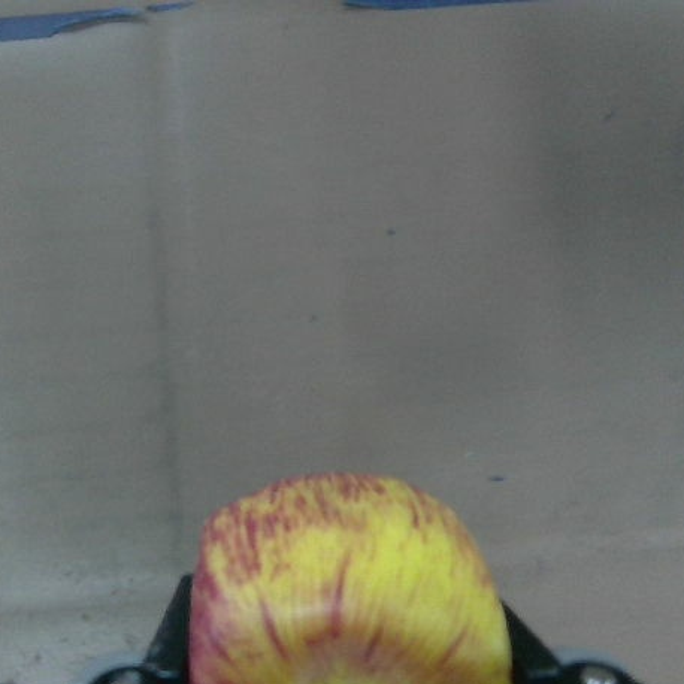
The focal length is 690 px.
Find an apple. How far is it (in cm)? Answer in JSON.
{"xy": [344, 601], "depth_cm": 11.5}
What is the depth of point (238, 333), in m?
0.287
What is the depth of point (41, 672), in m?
0.284
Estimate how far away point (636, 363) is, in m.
0.292
